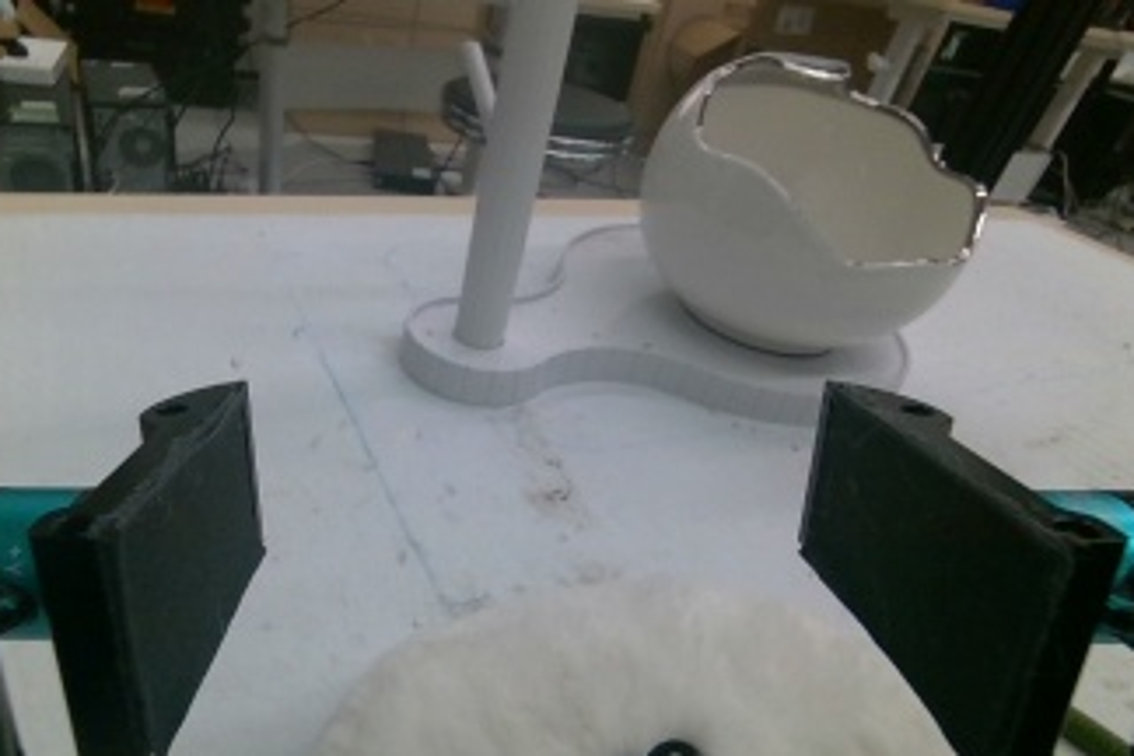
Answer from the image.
nearer the camera, the white fluffy cloth at (554,684) or the white bowl at (827,183):
white fluffy cloth
the white bowl at (827,183)_width (cm):
12
